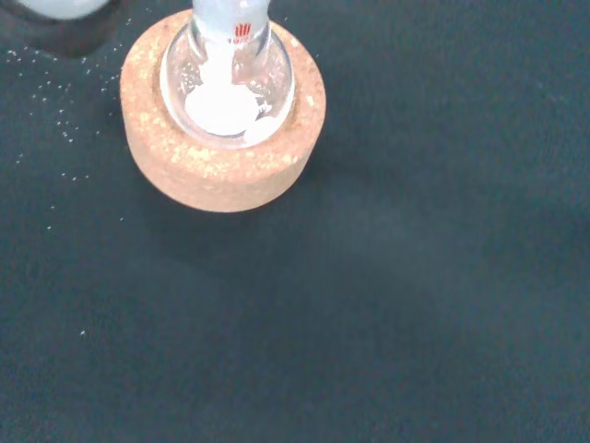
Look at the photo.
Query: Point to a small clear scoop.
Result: Not in frame
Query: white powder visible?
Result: Yes
